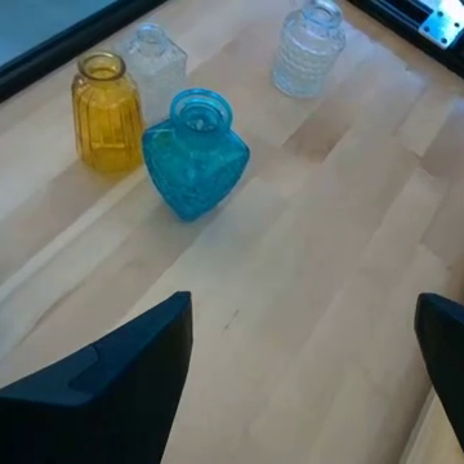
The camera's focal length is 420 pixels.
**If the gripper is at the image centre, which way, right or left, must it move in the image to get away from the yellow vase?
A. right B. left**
A

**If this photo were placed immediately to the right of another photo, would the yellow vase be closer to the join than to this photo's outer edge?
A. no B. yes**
B

